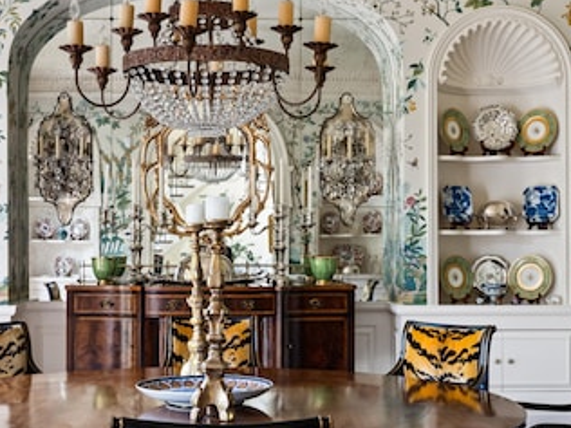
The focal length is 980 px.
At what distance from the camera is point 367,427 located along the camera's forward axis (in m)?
2.77

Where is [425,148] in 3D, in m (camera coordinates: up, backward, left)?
(0.37, -5.62, -0.79)

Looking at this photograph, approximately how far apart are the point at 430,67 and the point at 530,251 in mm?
1227

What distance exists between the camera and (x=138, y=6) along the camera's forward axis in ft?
19.8

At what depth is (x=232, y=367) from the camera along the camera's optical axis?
13.5ft

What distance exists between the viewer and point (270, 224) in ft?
19.8

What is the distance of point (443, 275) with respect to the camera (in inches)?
228

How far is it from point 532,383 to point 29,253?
3042 mm

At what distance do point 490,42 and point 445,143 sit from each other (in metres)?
0.63

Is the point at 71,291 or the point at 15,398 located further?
the point at 71,291

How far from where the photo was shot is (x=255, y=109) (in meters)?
3.73

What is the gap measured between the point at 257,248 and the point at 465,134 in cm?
141

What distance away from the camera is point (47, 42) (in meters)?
5.95

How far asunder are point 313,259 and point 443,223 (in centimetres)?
78

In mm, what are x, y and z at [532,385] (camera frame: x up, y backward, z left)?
(-963, -5605, -1378)

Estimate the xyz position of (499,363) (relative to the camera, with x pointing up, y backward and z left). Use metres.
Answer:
(-0.84, -5.59, -1.19)

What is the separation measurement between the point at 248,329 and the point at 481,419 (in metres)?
1.53

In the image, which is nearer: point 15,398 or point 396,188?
point 15,398

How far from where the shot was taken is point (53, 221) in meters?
5.96

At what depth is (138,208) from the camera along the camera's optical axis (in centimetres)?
598
